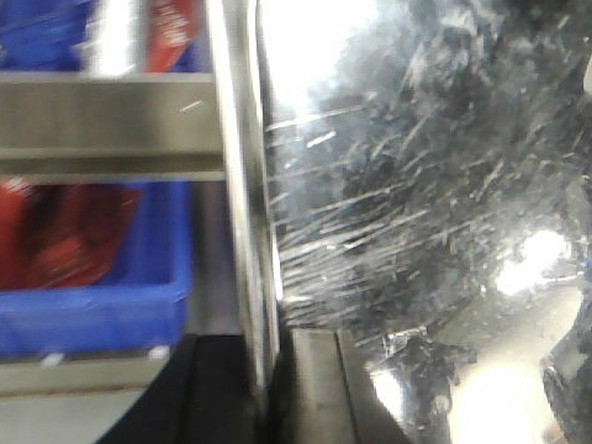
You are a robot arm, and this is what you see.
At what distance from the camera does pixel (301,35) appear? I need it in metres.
0.151 m.
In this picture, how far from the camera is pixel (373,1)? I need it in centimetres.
15.7 cm.
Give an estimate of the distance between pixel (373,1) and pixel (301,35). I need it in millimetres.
22 mm.
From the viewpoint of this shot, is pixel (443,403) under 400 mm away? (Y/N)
Y.
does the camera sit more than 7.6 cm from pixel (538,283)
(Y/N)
Y.
